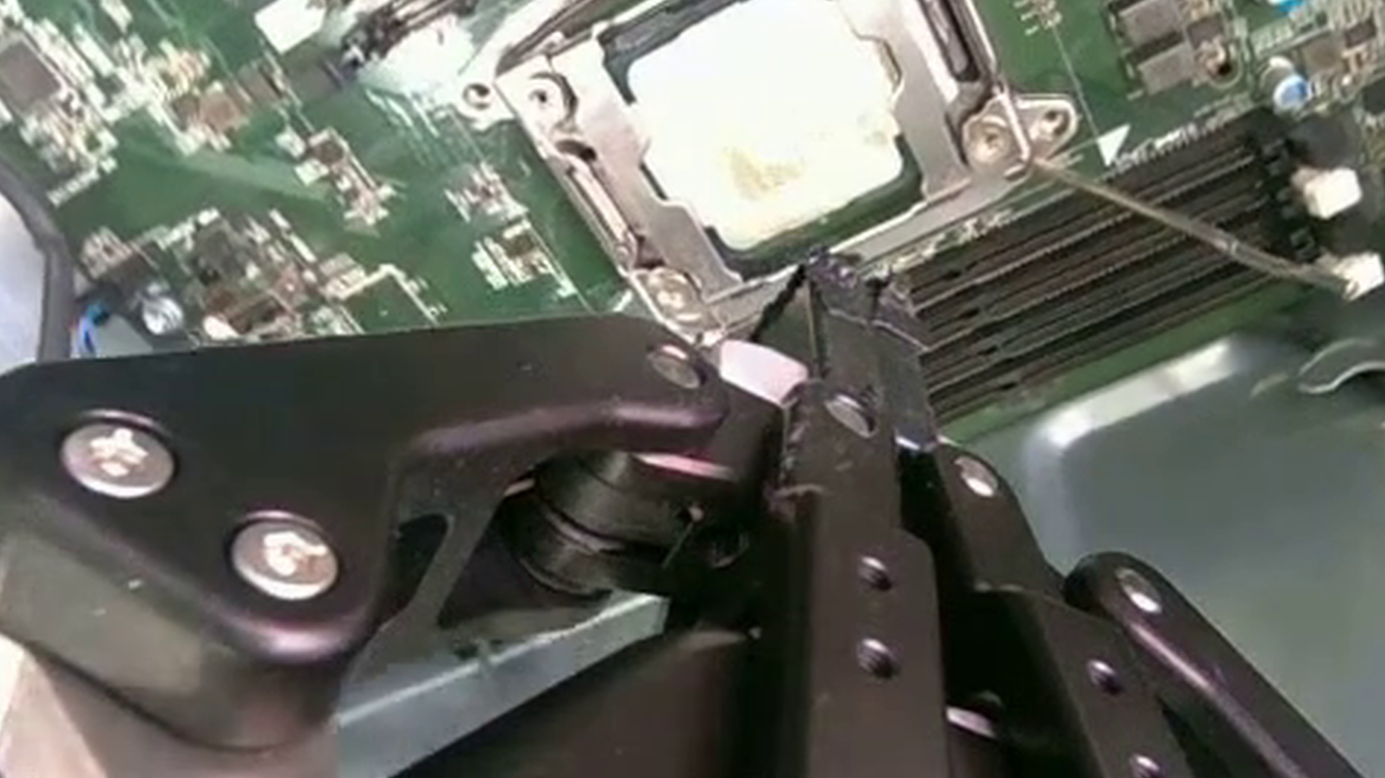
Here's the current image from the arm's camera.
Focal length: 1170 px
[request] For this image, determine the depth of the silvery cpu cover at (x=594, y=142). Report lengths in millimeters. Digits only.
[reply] 217
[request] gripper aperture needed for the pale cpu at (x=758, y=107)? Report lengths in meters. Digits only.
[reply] 0.047
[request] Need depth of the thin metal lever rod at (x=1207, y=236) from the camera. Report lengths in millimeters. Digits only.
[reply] 233
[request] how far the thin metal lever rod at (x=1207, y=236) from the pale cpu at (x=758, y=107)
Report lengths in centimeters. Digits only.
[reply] 9.4
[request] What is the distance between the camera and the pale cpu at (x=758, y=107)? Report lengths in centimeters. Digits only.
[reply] 21.2
